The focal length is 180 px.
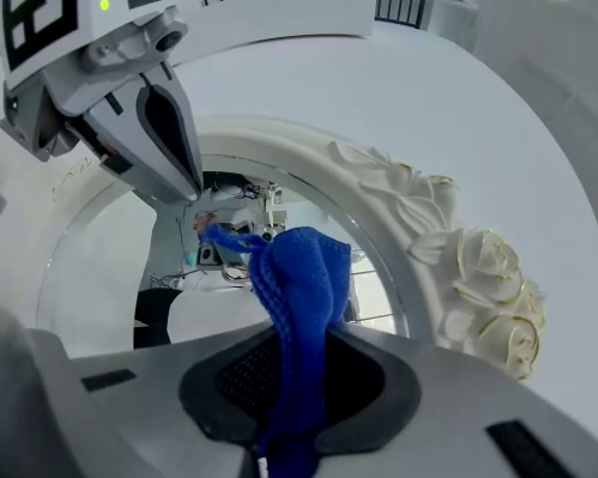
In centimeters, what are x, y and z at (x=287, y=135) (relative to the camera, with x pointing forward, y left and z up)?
(15.9, 1.2, 9.9)

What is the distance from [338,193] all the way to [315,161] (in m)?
0.034

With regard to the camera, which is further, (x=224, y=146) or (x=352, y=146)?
(x=224, y=146)

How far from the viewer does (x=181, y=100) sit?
0.346 ft

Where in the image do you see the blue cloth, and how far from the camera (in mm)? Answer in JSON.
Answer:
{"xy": [301, 274], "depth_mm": 92}

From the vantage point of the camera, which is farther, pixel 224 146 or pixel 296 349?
pixel 224 146

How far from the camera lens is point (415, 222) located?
10.3 cm

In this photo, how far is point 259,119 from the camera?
178 mm

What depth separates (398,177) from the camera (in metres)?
0.113

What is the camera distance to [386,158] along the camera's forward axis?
0.126 metres

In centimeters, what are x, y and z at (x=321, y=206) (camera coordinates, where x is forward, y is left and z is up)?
(17.7, -2.3, 3.2)

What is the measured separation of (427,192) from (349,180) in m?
0.057

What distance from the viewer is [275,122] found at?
0.172 m

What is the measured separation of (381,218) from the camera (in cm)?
11.7

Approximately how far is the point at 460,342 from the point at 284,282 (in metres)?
0.104

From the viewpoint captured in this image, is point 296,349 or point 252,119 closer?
point 296,349

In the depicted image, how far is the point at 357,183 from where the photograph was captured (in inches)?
5.00

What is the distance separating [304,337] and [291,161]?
145 millimetres
